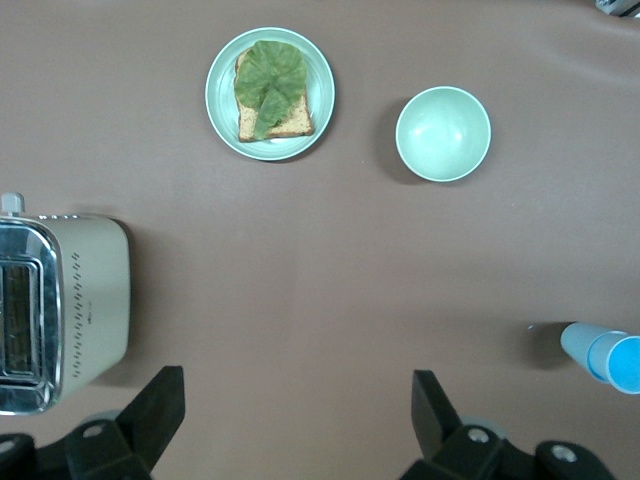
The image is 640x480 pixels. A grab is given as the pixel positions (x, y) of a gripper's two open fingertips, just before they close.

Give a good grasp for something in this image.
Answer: [[433, 130], [491, 117]]

